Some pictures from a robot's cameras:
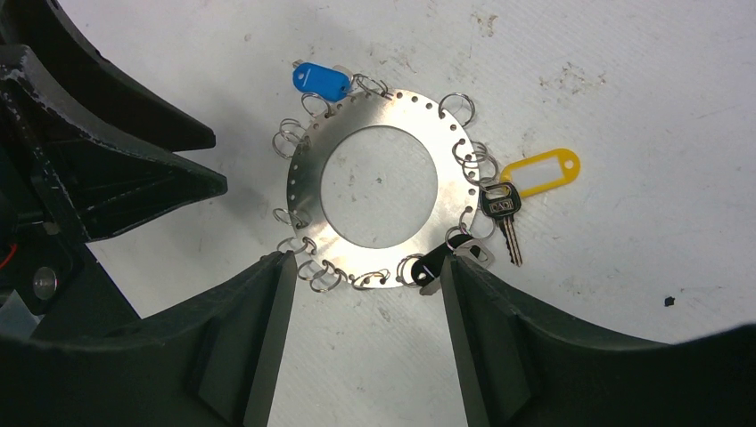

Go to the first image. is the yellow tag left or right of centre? right
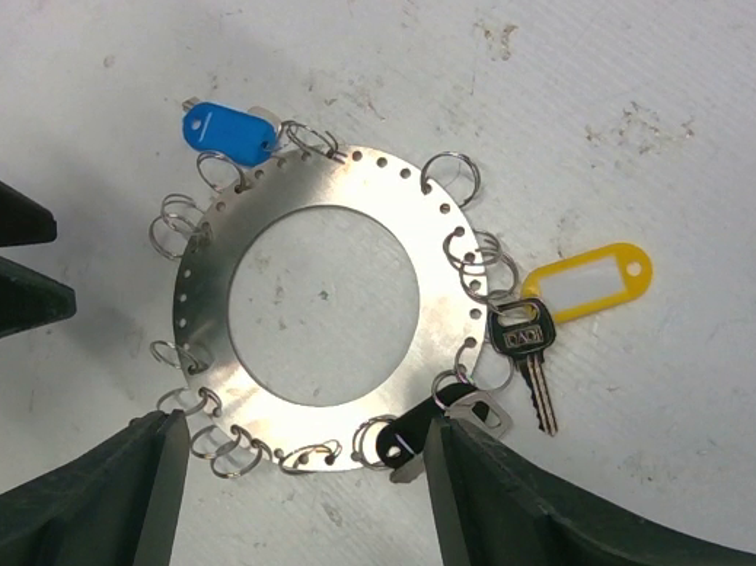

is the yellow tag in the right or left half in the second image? right
